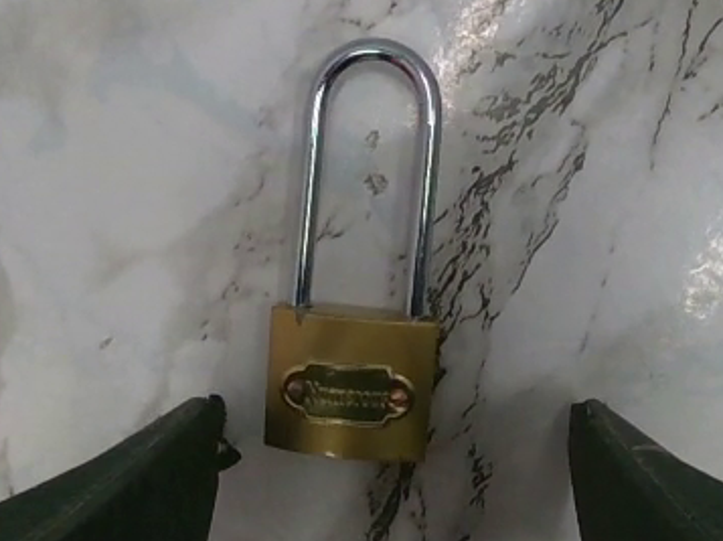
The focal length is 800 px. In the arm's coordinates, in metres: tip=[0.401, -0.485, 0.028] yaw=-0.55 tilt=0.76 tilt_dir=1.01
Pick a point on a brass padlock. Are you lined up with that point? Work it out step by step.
Brass padlock: pixel (353, 367)
Spot straight below the gripper: (394, 415)
Error right in the image ≈ -0.007 m
Error up in the image ≈ 0.011 m
Image right, in the arm's axes = (cos(yaw), sin(yaw)) = (cos(-0.55), sin(-0.55)) = (0.853, -0.523)
Image up, in the arm's axes = (-sin(yaw), cos(yaw)) = (0.523, 0.853)
Move = error right × image right + error up × image up = -0.007 × (0.853, -0.523) + 0.011 × (0.523, 0.853) = (0.000, 0.013) m
Goal = tip + move = (0.401, -0.485) + (0.000, 0.013) = (0.401, -0.472) m
Length of the move = √(0.000² + 0.013²) = 0.013 m
Lined up (within 0.02 m)? 0.013 < 0.02, so yes
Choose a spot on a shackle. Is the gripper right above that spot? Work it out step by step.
Shackle: pixel (367, 51)
Spot straight below the gripper: (394, 415)
Error right in the image ≈ -0.004 m
Error up in the image ≈ 0.067 m
Image right, in the arm's axes = (cos(yaw), sin(yaw)) = (cos(-0.55), sin(-0.55)) = (0.853, -0.523)
Image up, in the arm's axes = (-sin(yaw), cos(yaw)) = (0.523, 0.853)
Move = error right × image right + error up × image up = -0.004 × (0.853, -0.523) + 0.067 × (0.523, 0.853) = (0.032, 0.059) m
Goal = tip + move = (0.401, -0.485) + (0.032, 0.059) = (0.433, -0.426) m
Length of the move = √(0.032² + 0.059²) = 0.067 m
Lined up (within 0.02 m)? 0.067 ≥ 0.02, so no
